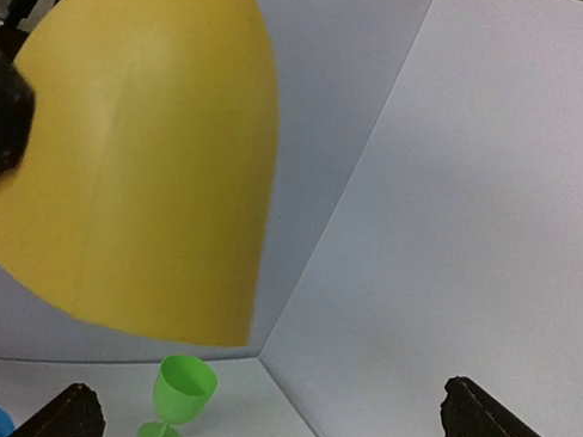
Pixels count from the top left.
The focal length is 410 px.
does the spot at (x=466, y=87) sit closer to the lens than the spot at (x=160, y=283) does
No.
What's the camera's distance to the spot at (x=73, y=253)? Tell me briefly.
About 6.9 centimeters.
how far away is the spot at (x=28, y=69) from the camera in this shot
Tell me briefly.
Around 7.7 centimeters.
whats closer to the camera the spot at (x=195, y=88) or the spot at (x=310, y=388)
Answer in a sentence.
That would be the spot at (x=195, y=88).
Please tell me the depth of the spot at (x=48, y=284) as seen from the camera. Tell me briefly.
Roughly 6.9 centimeters.
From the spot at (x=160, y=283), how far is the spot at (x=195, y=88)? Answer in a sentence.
It's about 3.9 centimeters.
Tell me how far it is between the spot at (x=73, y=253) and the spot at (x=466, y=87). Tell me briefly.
69.4 centimeters or so.
